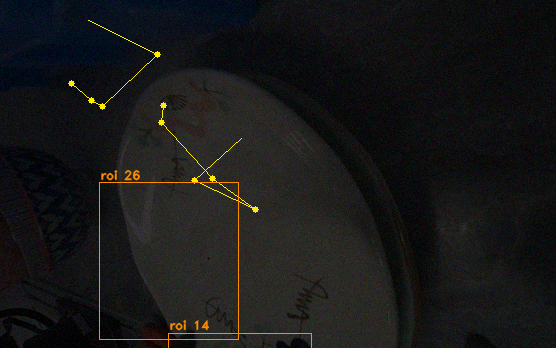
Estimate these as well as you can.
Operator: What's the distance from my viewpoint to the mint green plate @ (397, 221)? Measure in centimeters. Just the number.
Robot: 11
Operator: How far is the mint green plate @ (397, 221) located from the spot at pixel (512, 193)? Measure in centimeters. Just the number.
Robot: 4
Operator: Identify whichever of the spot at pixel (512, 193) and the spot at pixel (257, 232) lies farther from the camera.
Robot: spot at pixel (257, 232)
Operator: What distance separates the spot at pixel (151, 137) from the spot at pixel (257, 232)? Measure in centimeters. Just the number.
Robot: 9
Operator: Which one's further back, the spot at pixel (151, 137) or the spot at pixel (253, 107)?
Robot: spot at pixel (151, 137)
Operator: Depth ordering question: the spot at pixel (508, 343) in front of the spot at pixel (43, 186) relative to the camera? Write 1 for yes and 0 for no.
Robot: 1
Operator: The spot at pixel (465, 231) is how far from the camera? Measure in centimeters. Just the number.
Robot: 11
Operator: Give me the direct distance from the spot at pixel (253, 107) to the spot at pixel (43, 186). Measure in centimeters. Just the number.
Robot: 24
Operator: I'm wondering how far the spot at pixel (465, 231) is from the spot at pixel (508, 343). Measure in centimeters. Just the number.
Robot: 5
